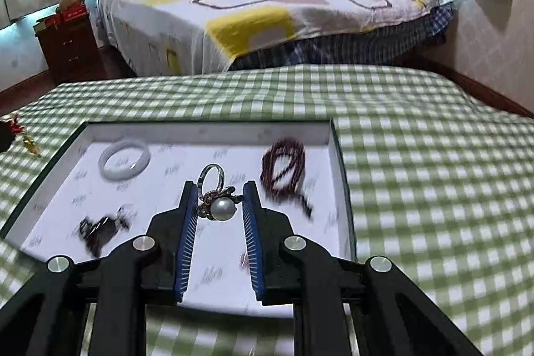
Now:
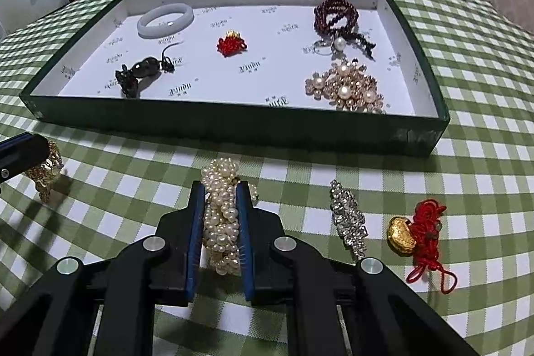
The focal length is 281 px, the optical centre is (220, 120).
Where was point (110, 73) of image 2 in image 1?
[75, 220]
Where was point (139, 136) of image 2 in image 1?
hidden
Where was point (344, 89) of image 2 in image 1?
hidden
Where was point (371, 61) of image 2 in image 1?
[308, 224]
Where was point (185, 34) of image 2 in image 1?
[141, 180]
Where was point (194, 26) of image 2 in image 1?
[149, 170]
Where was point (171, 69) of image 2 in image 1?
[126, 226]
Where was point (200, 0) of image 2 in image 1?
[157, 136]
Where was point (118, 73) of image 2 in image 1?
[82, 227]
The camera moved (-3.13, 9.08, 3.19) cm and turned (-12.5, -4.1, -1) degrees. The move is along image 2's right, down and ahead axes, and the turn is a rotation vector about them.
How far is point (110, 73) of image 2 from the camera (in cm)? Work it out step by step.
Match in image 1: (75, 220)
Lens distortion: too large to triangulate
Depth by eye ≈ 26.3 cm
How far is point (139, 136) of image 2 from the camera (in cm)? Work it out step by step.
Match in image 1: hidden, so can't triangulate
Depth by eye ≈ 19.8 cm
